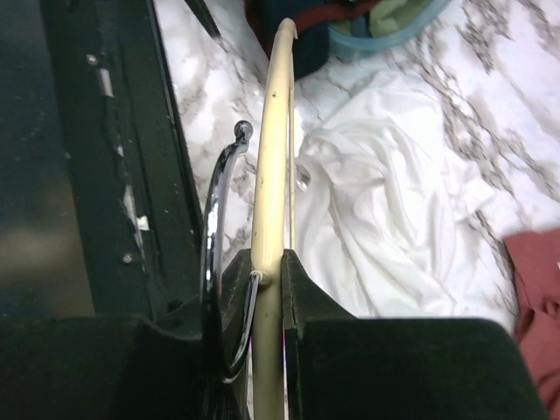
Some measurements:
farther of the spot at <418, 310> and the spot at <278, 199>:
The spot at <418, 310>
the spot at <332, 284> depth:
37.8 centimetres
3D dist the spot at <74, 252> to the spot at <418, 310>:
37.2 centimetres
